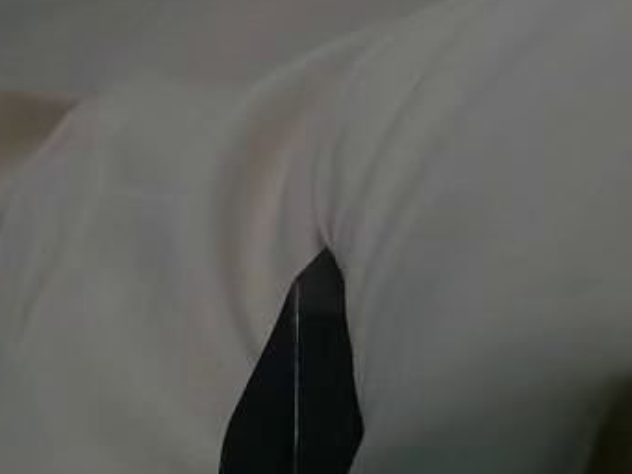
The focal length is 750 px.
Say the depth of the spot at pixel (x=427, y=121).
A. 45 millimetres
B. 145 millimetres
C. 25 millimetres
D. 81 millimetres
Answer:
D. 81 millimetres
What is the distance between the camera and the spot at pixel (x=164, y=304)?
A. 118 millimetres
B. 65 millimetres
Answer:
A. 118 millimetres
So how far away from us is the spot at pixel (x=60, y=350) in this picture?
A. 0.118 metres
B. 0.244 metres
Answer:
A. 0.118 metres
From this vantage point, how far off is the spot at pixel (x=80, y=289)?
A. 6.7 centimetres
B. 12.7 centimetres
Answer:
B. 12.7 centimetres
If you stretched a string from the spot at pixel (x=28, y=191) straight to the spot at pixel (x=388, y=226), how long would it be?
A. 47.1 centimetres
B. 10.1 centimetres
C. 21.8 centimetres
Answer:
B. 10.1 centimetres
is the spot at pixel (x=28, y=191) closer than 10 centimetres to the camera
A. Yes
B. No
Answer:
B. No
